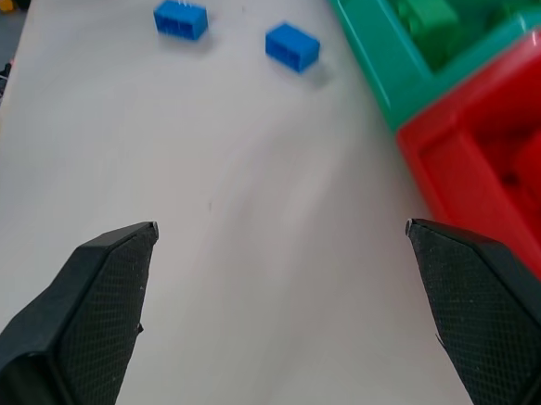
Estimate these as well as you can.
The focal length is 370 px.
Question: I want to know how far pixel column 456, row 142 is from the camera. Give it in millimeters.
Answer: 165 mm

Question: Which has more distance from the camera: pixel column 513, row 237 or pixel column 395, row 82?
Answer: pixel column 395, row 82

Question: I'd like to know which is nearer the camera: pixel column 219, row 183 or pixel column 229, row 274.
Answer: pixel column 229, row 274

